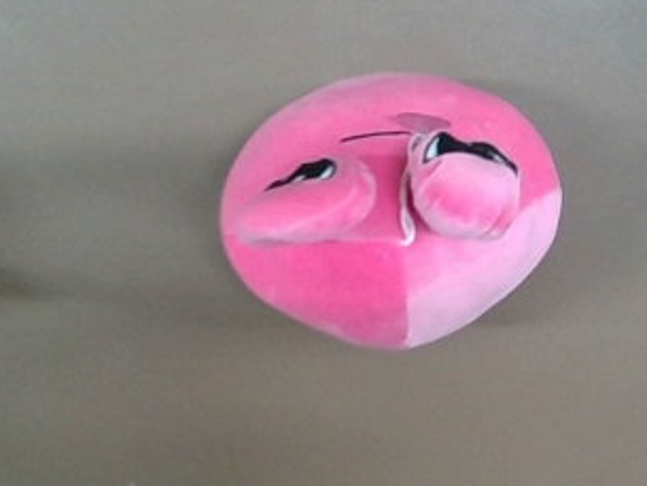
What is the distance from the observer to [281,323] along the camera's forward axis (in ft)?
1.860

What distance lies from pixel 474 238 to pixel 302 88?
217 mm

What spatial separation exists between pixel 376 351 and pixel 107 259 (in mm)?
192

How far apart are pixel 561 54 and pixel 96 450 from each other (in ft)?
1.396

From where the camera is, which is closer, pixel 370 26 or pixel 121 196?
pixel 370 26

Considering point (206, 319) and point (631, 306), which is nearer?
point (631, 306)

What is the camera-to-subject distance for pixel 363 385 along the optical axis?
1.860ft

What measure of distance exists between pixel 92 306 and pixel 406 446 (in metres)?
0.237

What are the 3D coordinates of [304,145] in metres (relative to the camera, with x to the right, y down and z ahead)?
(-0.008, -0.049, 0.412)

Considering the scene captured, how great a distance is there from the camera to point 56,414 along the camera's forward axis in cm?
61.6

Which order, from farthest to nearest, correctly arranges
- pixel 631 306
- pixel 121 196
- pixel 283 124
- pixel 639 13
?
1. pixel 121 196
2. pixel 631 306
3. pixel 639 13
4. pixel 283 124

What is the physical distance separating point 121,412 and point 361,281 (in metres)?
0.285

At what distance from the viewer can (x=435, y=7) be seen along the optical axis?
49.7 cm

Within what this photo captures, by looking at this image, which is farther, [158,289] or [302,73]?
[158,289]

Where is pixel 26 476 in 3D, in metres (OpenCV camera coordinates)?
(-0.214, 0.170, 0.633)

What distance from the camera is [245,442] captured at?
1.949 feet

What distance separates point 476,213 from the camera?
1.100ft

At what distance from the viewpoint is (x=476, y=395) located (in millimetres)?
554

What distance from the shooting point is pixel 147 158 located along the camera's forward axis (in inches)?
21.88

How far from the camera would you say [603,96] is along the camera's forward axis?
1.609 ft

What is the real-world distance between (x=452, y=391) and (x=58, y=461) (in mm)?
292

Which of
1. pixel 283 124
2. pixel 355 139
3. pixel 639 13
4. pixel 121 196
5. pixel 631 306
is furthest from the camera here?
pixel 121 196

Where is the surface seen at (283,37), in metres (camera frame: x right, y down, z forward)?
(-0.024, -0.129, 0.520)
